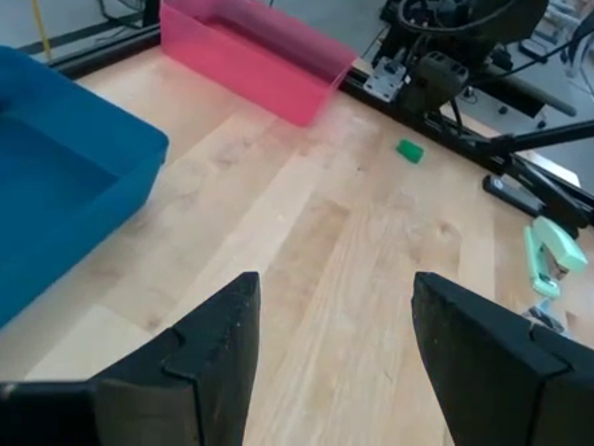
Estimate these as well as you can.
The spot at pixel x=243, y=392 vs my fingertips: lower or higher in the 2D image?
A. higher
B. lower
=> B.
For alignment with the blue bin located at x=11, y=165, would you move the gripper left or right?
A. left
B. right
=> A.
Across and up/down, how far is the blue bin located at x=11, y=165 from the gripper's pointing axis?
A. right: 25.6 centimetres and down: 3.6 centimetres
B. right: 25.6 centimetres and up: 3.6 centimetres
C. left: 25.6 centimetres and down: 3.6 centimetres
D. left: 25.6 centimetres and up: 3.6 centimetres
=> C.
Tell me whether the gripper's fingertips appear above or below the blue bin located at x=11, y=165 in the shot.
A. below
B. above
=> A.
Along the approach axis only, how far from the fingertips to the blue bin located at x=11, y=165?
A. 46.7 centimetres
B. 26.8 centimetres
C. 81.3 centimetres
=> B.
